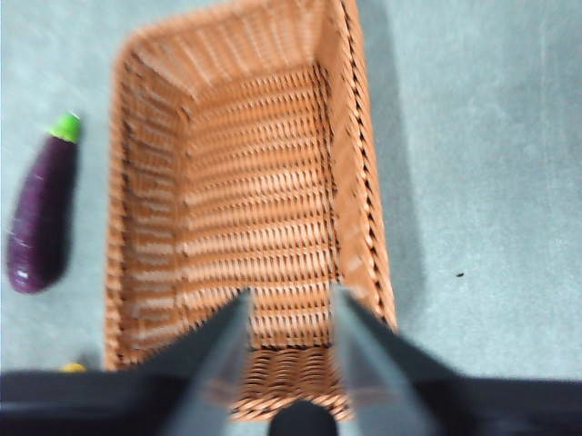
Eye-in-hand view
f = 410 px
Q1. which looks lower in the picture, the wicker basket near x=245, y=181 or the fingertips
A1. In the picture, the fingertips appear lower than the wicker basket near x=245, y=181.

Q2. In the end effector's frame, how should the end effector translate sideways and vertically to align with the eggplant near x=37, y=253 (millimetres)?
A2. Shift 217 millimetres left and 81 millimetres down.

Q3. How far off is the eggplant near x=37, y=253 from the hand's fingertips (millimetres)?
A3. 303 millimetres.

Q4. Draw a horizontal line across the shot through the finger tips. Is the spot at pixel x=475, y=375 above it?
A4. No.

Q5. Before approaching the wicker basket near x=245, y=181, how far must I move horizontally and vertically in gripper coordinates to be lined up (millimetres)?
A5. You'd move 42 millimetres left and 22 millimetres down.

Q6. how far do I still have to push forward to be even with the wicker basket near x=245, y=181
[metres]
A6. 0.208 metres ahead.

